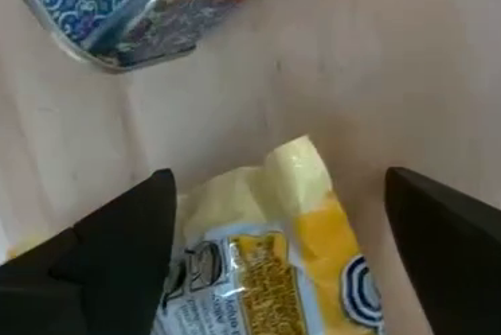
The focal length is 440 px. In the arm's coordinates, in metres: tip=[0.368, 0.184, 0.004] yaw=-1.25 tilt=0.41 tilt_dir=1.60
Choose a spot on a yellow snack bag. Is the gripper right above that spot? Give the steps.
Yellow snack bag: at (271, 302)
Spot straight below the gripper: (292, 192)
Error right in the picture ≈ 0.005 m (as if seen from straight overhead; perspective puts the point's pixel left of the landing spot)
Error up in the picture ≈ -0.011 m
Picture right, in the arm's axes = (cos(yaw), sin(yaw)) = (cos(-1.25), sin(-1.25)) = (0.315, -0.949)
Picture up, in the arm's axes = (-sin(yaw), cos(yaw)) = (0.949, 0.315)
Move = error right · picture right + error up · picture up = 0.005 · (0.315, -0.949) + (-0.011) · (0.949, 0.315) = (-0.009, -0.008) m
Target = tip + move = (0.368, 0.184) + (-0.009, -0.008) = (0.359, 0.176) m
Distance to move = √((-0.009)² + (-0.008)²) = 0.012 m
Lined up (within 0.02 m)? 0.012 < 0.02, so yes
